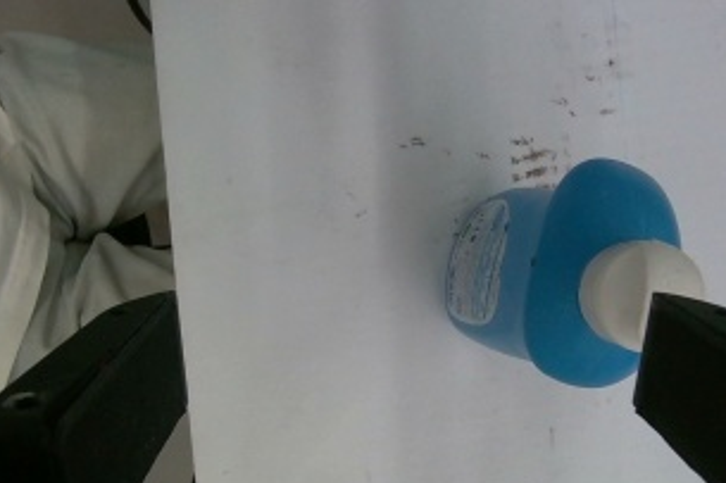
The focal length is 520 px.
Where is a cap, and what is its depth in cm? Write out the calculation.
Location: (629, 291)
Endpoints: (590, 325), (682, 250)
Size in pixels = sqrt((682 - 590)**2 + (325 - 250)**2) = 119 px
Physical size ~ 3.3 cm
Depth = focal length * physical size / size in pixels = 520 * 3.3 / 119 = 14.4 cm
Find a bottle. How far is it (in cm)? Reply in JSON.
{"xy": [558, 286], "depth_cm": 16.9}
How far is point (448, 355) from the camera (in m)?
0.337
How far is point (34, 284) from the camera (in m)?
0.414
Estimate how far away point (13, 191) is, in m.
0.415
